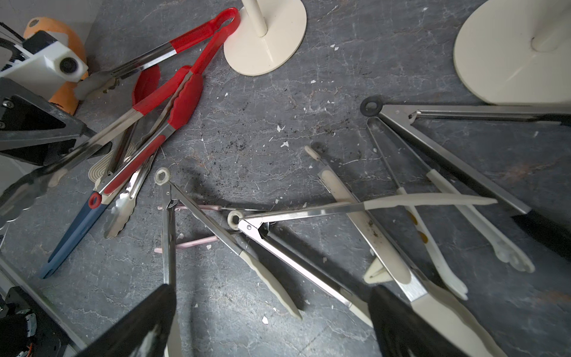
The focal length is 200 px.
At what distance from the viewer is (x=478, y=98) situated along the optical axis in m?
0.208

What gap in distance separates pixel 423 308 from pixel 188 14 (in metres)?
0.539

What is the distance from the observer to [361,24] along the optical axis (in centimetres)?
26.7

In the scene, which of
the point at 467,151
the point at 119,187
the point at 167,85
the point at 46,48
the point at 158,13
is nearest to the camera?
the point at 467,151

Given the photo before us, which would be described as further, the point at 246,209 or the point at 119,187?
the point at 119,187

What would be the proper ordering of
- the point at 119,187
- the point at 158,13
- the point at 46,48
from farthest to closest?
the point at 158,13 → the point at 119,187 → the point at 46,48

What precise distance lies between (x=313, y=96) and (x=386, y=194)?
0.147 meters

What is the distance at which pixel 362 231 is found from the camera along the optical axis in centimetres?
19.3

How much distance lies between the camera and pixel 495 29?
0.212 m

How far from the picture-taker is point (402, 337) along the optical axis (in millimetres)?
73

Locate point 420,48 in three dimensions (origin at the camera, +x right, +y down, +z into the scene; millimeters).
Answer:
(173, -145, 237)

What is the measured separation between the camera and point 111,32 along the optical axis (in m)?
0.467

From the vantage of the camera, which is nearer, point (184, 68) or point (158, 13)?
point (184, 68)

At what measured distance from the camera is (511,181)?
186 millimetres

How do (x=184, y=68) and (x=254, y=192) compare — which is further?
(x=184, y=68)

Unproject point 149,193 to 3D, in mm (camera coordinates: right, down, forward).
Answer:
(-207, 23, 331)

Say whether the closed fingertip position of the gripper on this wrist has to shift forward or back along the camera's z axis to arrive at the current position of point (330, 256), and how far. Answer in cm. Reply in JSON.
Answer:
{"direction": "forward", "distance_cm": 12.9}

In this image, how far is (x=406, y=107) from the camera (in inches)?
8.37

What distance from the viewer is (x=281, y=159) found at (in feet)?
0.873

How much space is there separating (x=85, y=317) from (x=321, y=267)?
1.284ft

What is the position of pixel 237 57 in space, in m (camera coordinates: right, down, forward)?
(-0.060, -0.180, 0.319)

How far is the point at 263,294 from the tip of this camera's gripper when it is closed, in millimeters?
165

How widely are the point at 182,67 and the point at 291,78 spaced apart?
0.181m

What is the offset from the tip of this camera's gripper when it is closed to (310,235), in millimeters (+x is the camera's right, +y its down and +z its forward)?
(41, 12, 141)

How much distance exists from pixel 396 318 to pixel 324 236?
0.158m

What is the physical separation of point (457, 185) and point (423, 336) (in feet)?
0.642

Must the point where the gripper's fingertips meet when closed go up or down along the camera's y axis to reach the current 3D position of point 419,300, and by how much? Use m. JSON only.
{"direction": "down", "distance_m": 0.044}
